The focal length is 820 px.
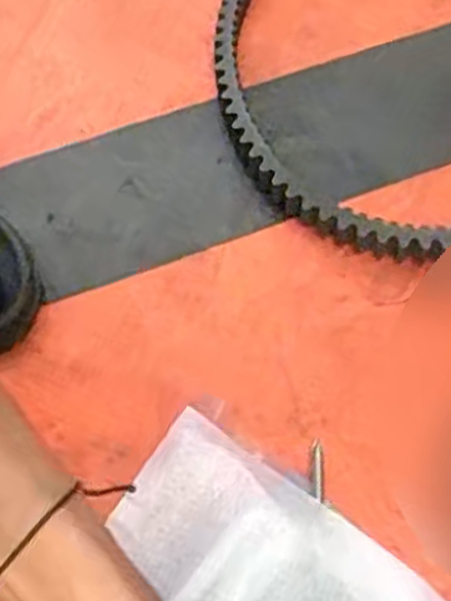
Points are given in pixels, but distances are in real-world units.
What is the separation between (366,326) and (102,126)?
21.8 centimetres

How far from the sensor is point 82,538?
256mm

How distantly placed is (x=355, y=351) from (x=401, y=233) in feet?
0.238

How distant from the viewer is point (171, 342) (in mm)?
470

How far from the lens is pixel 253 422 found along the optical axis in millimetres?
451

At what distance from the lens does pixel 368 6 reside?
1.958 ft

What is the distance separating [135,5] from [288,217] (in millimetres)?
218

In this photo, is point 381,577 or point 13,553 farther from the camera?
point 381,577

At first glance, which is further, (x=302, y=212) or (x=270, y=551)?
(x=302, y=212)

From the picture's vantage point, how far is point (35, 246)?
1.620 ft

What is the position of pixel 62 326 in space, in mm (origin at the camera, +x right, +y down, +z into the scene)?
(-92, 14, 472)

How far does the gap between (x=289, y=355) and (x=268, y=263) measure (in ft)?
0.192

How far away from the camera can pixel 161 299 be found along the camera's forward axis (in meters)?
0.481

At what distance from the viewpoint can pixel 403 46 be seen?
1.824ft

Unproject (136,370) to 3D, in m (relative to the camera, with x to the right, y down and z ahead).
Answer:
(-0.049, 0.038, 0.463)

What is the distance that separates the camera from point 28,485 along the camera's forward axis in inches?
10.06

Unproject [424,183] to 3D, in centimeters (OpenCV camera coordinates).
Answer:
(12.3, -7.2, 50.0)

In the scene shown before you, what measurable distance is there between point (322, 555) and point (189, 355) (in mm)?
137

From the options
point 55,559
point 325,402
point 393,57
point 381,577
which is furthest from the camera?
point 393,57

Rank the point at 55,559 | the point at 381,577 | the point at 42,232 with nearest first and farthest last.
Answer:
the point at 55,559, the point at 381,577, the point at 42,232

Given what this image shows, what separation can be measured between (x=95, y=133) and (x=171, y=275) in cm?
11.8

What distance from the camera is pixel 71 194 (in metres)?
0.512

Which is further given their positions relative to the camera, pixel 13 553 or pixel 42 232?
pixel 42 232
